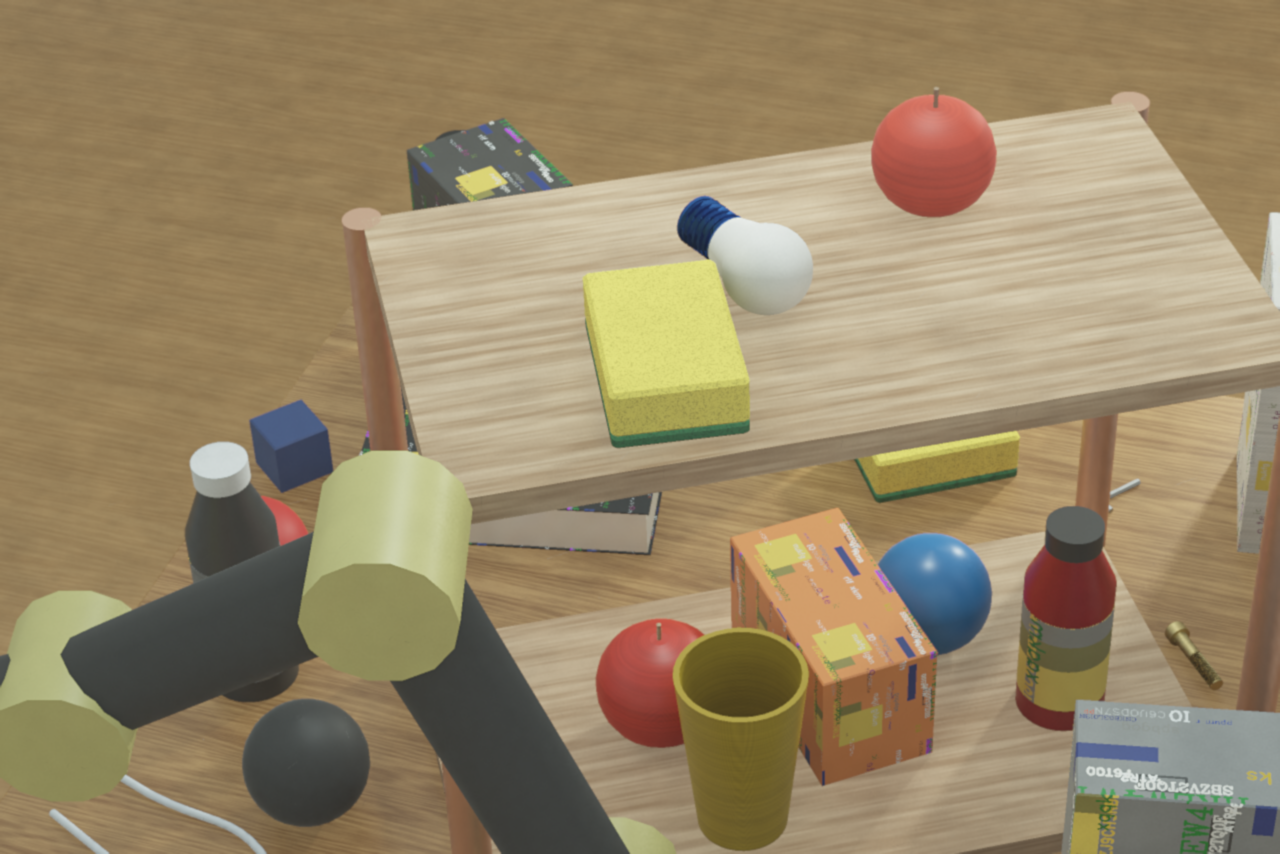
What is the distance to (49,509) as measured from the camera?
2.87 meters

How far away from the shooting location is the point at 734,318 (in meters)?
1.23

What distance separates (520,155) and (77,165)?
1.91m

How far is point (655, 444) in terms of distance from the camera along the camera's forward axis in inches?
45.60

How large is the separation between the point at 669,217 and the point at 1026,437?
41.7 centimetres

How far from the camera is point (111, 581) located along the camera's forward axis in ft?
9.11

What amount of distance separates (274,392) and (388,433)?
167.0cm

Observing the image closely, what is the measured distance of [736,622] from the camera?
1.46 m

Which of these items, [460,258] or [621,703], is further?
[621,703]

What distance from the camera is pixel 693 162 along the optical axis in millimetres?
3367

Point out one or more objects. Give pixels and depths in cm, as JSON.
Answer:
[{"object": "box", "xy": [839, 642], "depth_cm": 136.4}, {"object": "bolt", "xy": [1192, 653], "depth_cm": 146.3}]

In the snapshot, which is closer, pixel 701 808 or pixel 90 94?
pixel 701 808

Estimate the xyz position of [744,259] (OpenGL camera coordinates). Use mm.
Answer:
(47, 76, -1204)

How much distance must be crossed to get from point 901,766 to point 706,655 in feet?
0.45

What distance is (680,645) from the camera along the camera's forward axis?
1383mm

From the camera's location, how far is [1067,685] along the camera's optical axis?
1.39 meters

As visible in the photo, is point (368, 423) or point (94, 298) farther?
point (94, 298)

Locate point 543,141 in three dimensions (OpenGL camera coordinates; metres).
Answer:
(-0.124, 0.368, -3.417)
